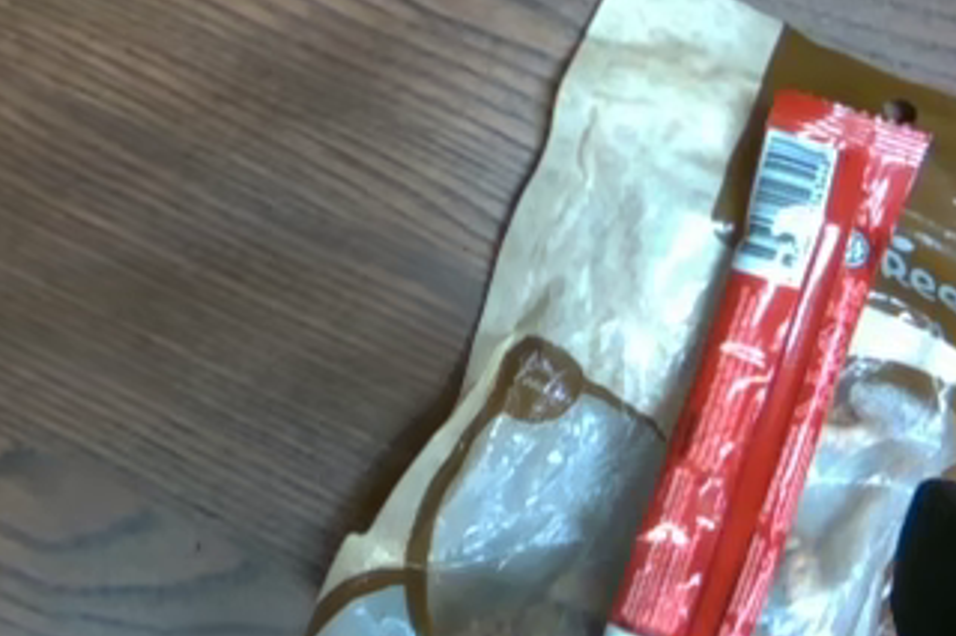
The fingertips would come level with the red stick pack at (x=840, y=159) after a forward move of 13 cm.
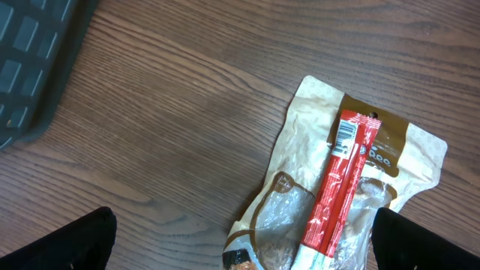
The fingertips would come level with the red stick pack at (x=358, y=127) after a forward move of 13 cm.
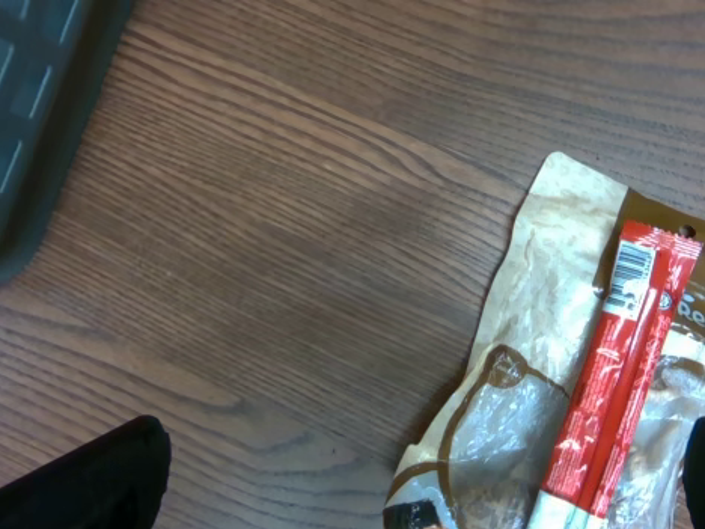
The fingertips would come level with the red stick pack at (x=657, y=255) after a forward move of 13 cm.
